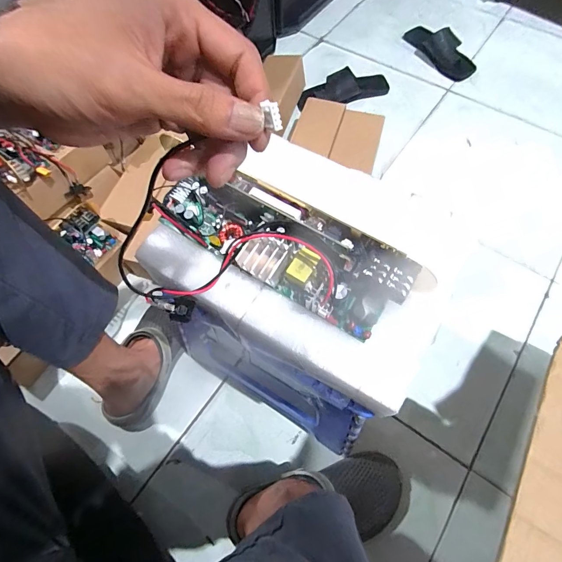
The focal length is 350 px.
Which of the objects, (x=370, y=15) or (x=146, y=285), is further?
(x=370, y=15)

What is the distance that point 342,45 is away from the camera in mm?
985

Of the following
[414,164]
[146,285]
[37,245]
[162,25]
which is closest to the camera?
[162,25]

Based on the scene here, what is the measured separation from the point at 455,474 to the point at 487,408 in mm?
120

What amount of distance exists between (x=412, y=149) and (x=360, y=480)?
2.261 ft

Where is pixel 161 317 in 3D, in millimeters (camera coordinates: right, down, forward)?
(-208, 64, 609)

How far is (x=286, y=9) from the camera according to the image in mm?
946

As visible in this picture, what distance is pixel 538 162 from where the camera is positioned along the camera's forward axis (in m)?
0.784

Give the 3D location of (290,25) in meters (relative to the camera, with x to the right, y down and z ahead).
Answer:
(0.027, -0.717, 0.983)

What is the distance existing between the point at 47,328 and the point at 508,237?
2.625 feet

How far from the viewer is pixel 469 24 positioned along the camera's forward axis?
982 mm

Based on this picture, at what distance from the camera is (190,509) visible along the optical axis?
0.515 metres

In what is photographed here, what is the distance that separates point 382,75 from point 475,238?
0.494 m

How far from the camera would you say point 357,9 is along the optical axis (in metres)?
1.054

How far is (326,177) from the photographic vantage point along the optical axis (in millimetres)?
398

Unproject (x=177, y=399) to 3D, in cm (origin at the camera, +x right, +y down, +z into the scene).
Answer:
(-17.8, 20.6, 60.1)

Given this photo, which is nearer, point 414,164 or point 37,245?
point 37,245

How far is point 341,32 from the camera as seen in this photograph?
1007 mm

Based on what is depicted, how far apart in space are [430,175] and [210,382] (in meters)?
0.625

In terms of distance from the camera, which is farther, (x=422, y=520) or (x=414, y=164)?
(x=414, y=164)

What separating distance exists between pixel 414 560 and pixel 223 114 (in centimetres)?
61.0

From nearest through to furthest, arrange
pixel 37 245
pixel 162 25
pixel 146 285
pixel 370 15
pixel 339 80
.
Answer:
pixel 162 25, pixel 37 245, pixel 146 285, pixel 339 80, pixel 370 15

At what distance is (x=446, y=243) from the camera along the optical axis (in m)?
0.699
